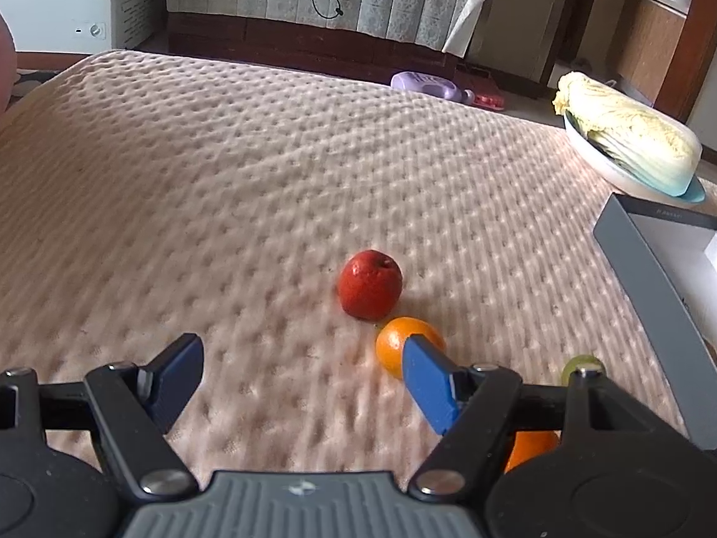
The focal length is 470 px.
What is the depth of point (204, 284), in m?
0.249
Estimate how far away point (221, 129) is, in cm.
38.2
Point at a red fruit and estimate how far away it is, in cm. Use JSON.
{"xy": [369, 286], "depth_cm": 23.0}
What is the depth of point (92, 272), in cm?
24.2
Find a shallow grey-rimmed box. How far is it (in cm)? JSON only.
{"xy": [684, 272], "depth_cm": 31.3}
